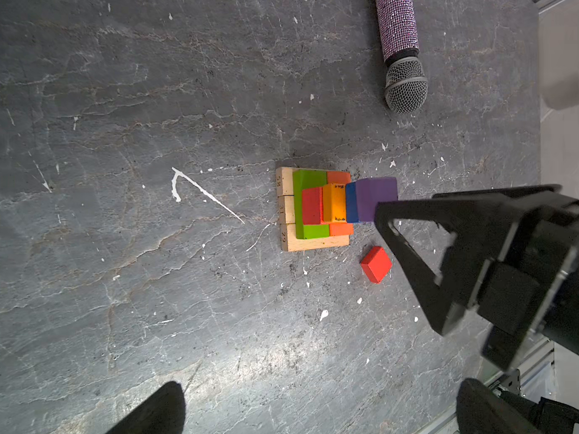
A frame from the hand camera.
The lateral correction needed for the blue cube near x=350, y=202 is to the right.
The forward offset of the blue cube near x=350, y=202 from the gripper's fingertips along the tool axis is 14.7 centimeters.
